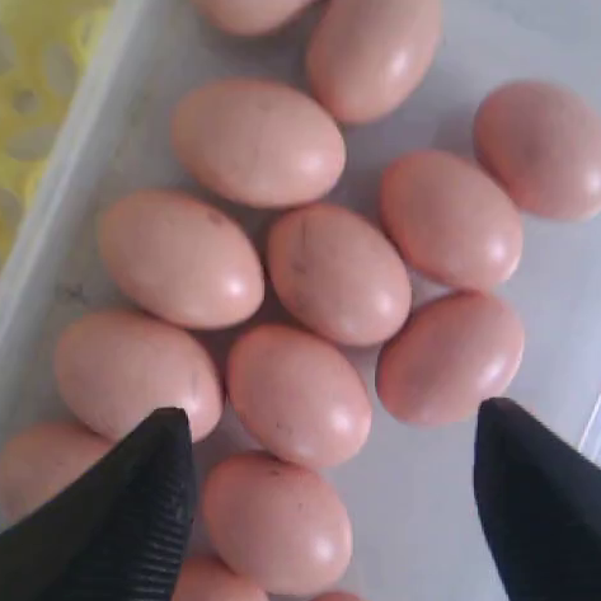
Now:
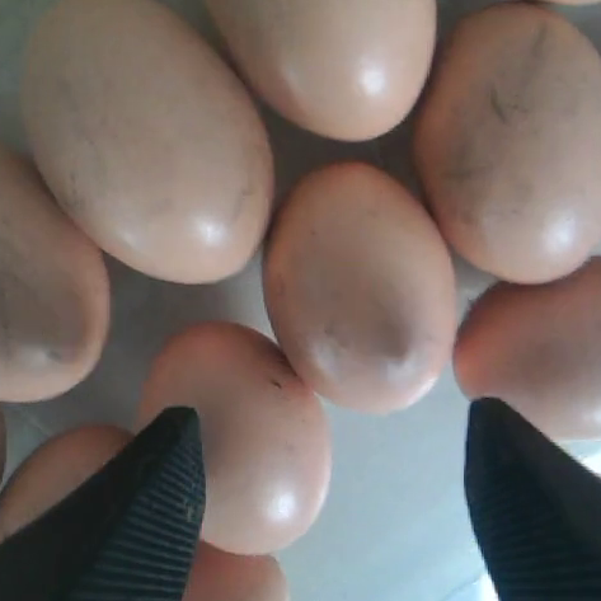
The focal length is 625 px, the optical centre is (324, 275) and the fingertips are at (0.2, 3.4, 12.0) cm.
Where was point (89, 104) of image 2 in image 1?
[94, 381]
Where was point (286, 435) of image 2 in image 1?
[295, 499]
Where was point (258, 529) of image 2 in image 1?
[311, 570]
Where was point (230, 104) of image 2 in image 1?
[164, 339]
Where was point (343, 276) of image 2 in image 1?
[271, 392]
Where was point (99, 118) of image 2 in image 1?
[102, 386]
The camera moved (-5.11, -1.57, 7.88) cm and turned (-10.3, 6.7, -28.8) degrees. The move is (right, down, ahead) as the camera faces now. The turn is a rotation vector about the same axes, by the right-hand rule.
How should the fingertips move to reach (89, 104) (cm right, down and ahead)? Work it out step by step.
In image 1: (94, 381)
Lens distortion: small
Without the rotation = (94, 381) rotated by (10.3, -6.7, 28.8) degrees = (13, 126)
Disparity in x = 13 - 89 = -76 px
Pixels from centre = 13 - 324 = -311 px
Depth = (focal length * move right - pixels from centre * move ahead) / disparity = (625 * (-5.11) - (-311) * 7.88) / (-76) = (-3193.75 - (-2450.68)) / (-76) = -743.07 / (-76) = 9.8 cm
Right of the camera = (x - centre x) * depth / focal length = (89 - 324) * 9.8 / 625 = -3.7 cm
Down from the camera = (y - centre y) * depth / focal length = (104 - 275) * 9.8 / 625 = -2.7 cm
From the fingertips = (right, down, depth) - fingertips = (-3.7, -2.7, 9.8) - (0.2, 3.4, 12.0) = (-3.9, -6.1, -2.2) cm
Would the fingertips close on that exact spot? no
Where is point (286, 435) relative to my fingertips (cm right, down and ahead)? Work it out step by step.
In image 1: (295, 499)
Lens distortion: small
Without the rotation = (295, 499) rotated by (10.3, -6.7, 28.8) degrees = (151, 328)
Disparity in x = 151 - 286 = -135 px
Pixels from centre = 151 - 324 = -173 px
Depth = (focal length * move right - pixels from centre * move ahead) / disparity = (625 * (-5.11) - (-173) * 7.88) / (-135) = (-3193.75 - (-1363.24)) / (-135) = -1830.51 / (-135) = 13.6 cm
Right of the camera = (x - centre x) * depth / focal length = (286 - 324) * 13.6 / 625 = -0.8 cm
Down from the camera = (y - centre y) * depth / focal length = (435 - 275) * 13.6 / 625 = 3.5 cm
From the fingertips = (right, down, depth) - fingertips = (-0.8, 3.5, 13.6) - (0.2, 3.4, 12.0) = (-1.0, 0.1, 1.6) cm
Would the fingertips close on that exact spot? maybe
